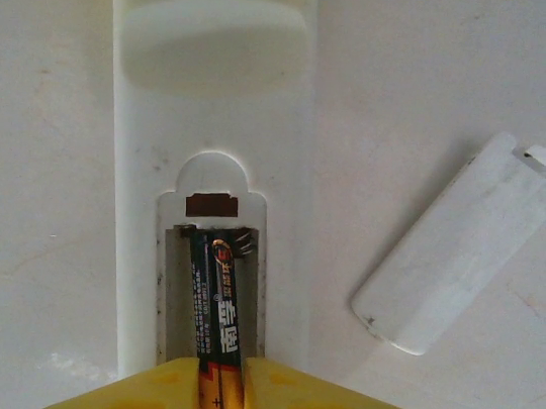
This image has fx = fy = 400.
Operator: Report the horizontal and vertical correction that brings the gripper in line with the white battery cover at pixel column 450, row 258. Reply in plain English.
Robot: 6.1 centimetres right and 1.9 centimetres up to line up with the white battery cover.
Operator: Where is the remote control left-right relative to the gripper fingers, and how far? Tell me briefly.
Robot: For the remote control: 0.3 centimetres left.
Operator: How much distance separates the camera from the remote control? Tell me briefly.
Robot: Approximately 9.0 centimetres.
